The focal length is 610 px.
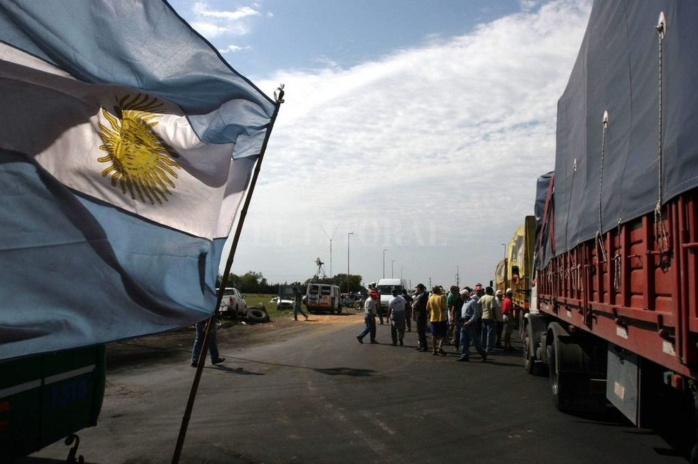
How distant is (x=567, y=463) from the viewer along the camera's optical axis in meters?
6.11

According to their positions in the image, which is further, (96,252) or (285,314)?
(285,314)

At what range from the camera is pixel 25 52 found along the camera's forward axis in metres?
3.32

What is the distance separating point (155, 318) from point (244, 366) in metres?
9.72

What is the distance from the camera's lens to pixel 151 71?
405cm

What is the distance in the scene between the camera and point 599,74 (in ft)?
19.1

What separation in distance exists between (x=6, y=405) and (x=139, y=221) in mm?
1339

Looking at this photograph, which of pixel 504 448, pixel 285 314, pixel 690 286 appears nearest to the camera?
pixel 690 286

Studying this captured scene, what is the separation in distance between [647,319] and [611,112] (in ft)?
6.53

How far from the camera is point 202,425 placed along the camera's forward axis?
7.55m

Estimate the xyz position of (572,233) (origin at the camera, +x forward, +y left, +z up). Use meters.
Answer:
(7.41, -2.71, -0.01)

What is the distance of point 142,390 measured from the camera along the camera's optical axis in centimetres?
1002

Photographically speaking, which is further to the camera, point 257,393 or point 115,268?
point 257,393

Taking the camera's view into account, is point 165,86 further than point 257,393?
No

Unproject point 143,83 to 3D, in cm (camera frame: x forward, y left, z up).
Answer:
(402, 135, 97)

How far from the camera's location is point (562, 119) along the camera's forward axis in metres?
8.53

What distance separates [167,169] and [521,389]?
8.31 meters

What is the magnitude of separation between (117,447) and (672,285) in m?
5.53

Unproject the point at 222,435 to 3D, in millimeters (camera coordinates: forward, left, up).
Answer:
(7008, 1447, -2338)

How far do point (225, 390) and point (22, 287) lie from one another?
7.39 metres

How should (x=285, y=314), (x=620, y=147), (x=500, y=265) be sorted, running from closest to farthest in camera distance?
1. (x=620, y=147)
2. (x=500, y=265)
3. (x=285, y=314)

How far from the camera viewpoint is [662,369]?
5.38 m

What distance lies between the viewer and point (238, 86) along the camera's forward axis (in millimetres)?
4711
